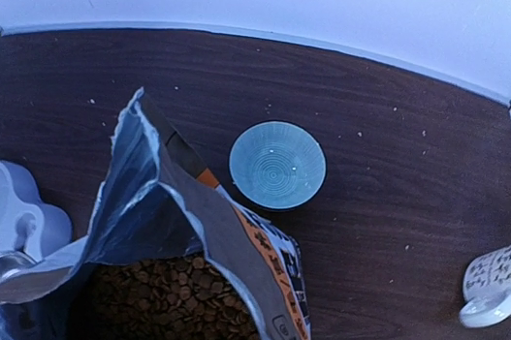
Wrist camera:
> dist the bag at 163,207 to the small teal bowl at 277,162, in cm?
27.4
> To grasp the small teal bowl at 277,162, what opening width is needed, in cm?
10.8
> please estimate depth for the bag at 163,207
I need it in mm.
140
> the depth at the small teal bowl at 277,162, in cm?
39.6
